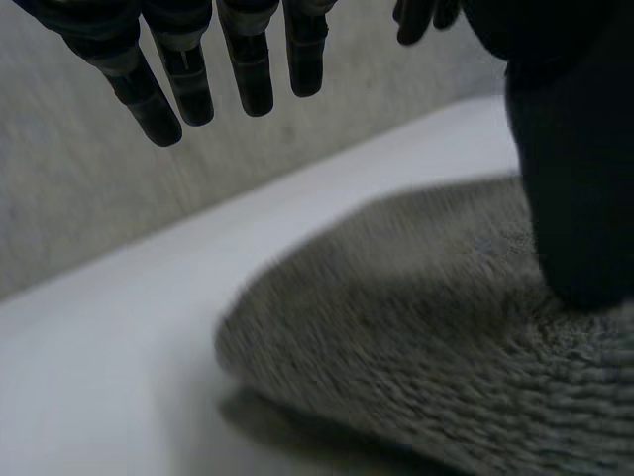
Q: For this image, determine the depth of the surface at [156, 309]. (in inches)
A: 14.0 inches
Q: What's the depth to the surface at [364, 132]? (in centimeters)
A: 77.9 centimeters
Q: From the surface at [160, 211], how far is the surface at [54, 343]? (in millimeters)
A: 290 millimeters
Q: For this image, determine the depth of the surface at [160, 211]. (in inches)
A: 23.7 inches
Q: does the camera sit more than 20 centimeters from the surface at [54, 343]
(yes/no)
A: Yes
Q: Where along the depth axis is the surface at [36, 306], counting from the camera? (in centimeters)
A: 45.5 centimeters
